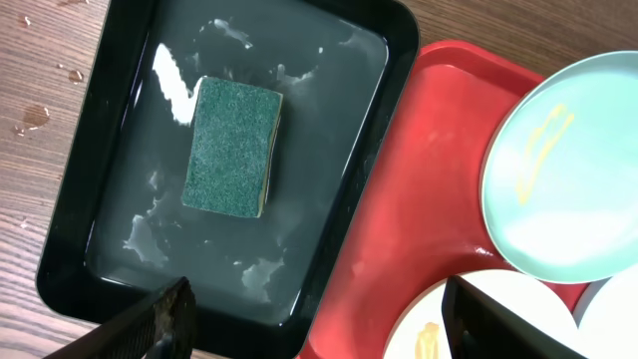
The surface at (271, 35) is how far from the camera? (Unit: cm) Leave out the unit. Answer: 23.7
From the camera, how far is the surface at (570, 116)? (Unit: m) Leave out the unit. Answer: 0.258
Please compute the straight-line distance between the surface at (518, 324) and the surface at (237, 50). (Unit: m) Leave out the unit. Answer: 0.234
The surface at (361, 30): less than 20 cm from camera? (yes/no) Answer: no
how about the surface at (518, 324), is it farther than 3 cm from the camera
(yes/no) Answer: yes
